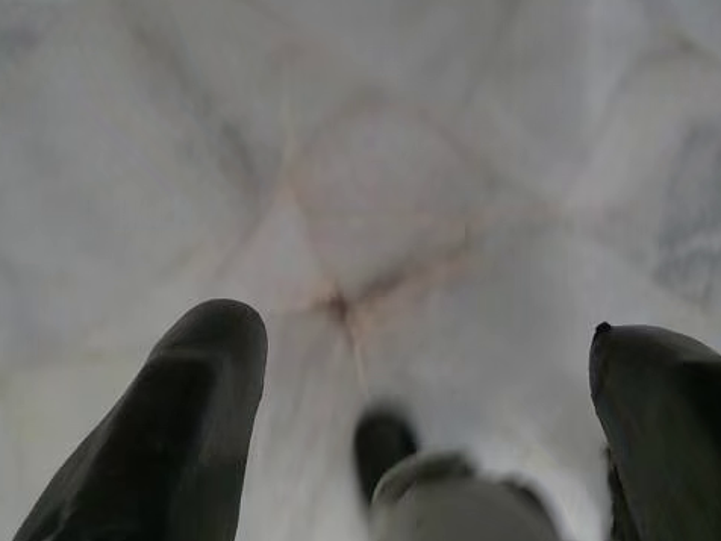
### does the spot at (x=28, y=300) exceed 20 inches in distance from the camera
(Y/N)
Y

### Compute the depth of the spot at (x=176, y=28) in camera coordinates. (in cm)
That's 68.3 centimeters.

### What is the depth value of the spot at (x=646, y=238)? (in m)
Around 0.686 meters.

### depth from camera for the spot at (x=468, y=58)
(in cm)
About 68.8 centimeters from the camera.

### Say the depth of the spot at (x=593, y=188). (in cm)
Its depth is about 68.6 centimeters.

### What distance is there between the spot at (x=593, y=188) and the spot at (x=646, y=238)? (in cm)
I get 8.3 centimeters.

